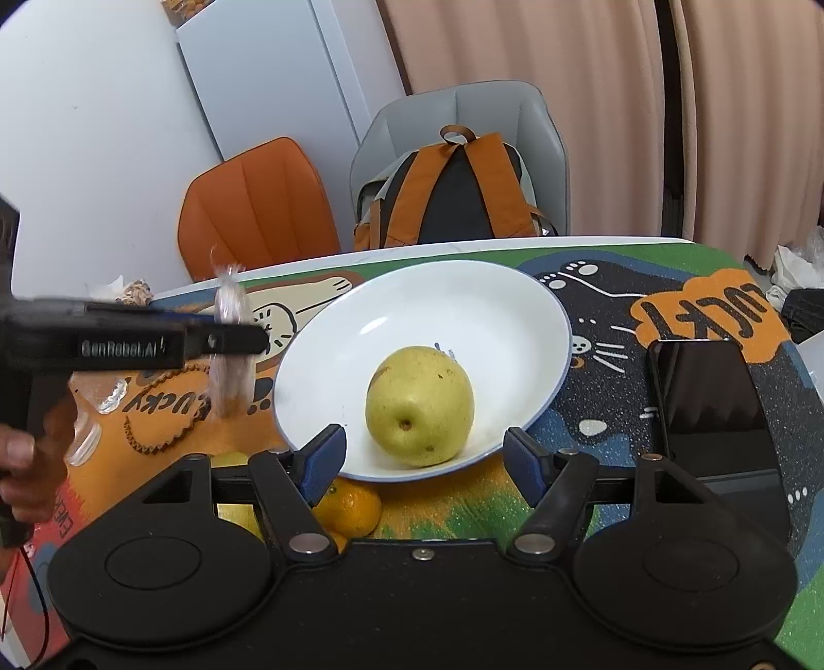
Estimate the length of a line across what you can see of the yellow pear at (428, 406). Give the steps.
Physical span ≈ 5.7 cm
Edges: (365, 406), (474, 406)
Span in the image = 474 - 365 = 109 px
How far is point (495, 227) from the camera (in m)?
0.605
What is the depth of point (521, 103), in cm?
62.0
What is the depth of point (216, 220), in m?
0.990
